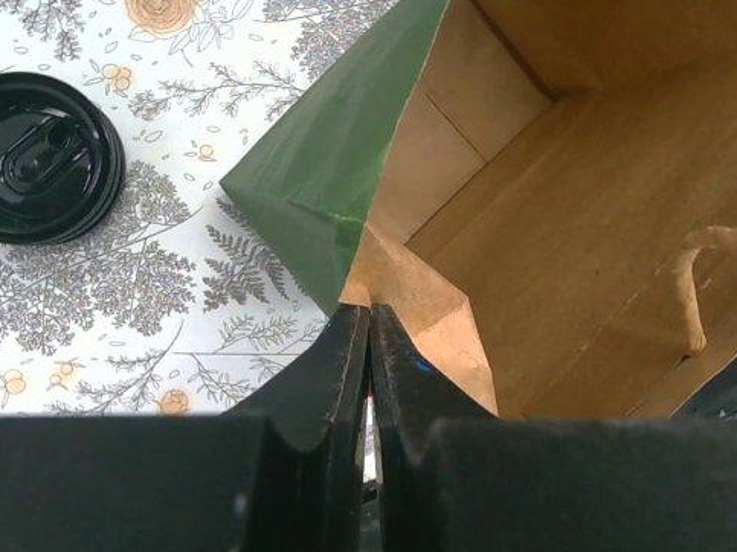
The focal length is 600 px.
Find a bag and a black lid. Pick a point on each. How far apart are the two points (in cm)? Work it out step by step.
Bag: pixel (649, 75), depth ~ 30.5 cm
Black lid: pixel (25, 159), depth ~ 32.1 cm
Offset across the image ~ 33.2 cm
Depth offset = 32.1 - 30.5 = 1.6 cm
Straight-line distance = sqrt(offset across the image**2 + depth offset**2) = sqrt(33.2**2 + 1.6**2) = 33.2 cm
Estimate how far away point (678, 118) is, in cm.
25.8
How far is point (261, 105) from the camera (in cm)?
37.3
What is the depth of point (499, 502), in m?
0.030
